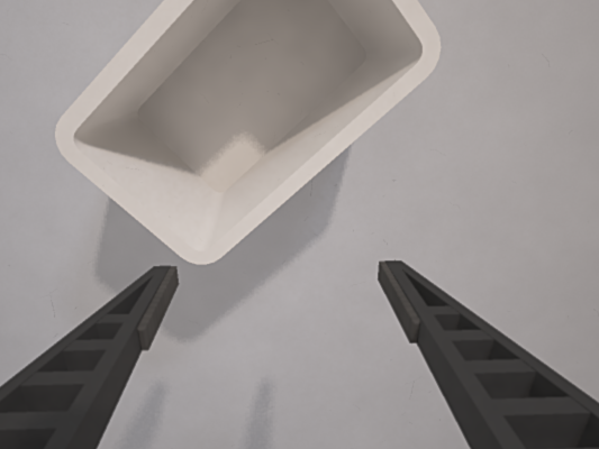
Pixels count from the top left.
Judging from the image, how far is the spot at pixel (x=198, y=85) from the bin at (x=247, y=86)?
0.024 meters.
depth from camera for the bin at (x=247, y=86)
0.185 meters.
Tell me the distance between the spot at pixel (x=209, y=335) and the spot at pixel (x=15, y=255).
0.123 meters.
What's the extra depth of the spot at pixel (x=173, y=373) beyond the spot at pixel (x=15, y=255)?
0.044 meters.
Q: distance between the spot at pixel (x=479, y=284) and the spot at pixel (x=173, y=373)?
0.209 meters.
Say the depth of the spot at pixel (x=198, y=85).
0.182 meters.
